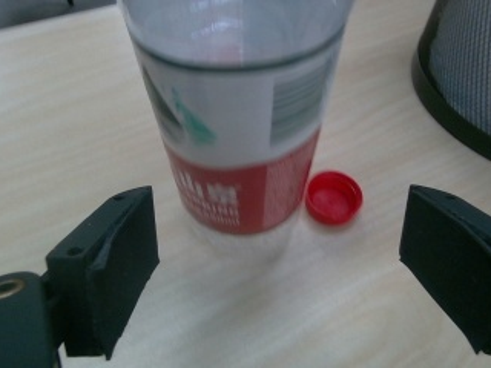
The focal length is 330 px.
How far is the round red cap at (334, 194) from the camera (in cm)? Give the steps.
Actual size ≈ 3.2 cm
Edge pixels: (334, 172), (334, 224)
Apparent size = 224 - 172 = 52 px
Distance from the camera = focal length · actual size / apparent size = 330 · 3.2 / 52 = 20.3 cm
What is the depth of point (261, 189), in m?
0.120
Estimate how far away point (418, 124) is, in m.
0.243
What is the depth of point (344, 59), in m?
0.285
